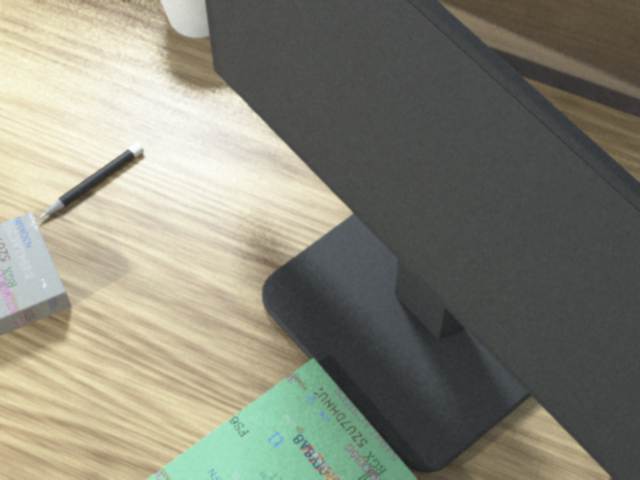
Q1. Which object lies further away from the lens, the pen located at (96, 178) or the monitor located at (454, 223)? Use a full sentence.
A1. Of the pen located at (96, 178) and the monitor located at (454, 223), the more remote from the camera is the pen.

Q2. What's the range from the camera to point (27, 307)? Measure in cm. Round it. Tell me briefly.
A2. The scene depth at point (27, 307) is 108cm.

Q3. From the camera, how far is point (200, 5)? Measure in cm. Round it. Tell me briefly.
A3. The distance from the camera to point (200, 5) is 119cm.

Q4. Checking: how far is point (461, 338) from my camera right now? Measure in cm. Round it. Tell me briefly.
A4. The camera sees point (461, 338) at a depth of 109cm.

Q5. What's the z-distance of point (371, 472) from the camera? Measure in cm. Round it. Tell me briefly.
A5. Measured from the camera, point (371, 472) is 102cm away.

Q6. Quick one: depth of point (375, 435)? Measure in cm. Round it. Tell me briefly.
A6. From the viewpoint of this photo, point (375, 435) is 104cm away.

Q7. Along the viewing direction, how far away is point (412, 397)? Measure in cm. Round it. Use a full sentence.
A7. Seen from the camera, point (412, 397) lies at a depth of 106cm.

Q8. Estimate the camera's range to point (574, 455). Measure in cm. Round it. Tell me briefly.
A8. Point (574, 455) is at a depth of 105cm.

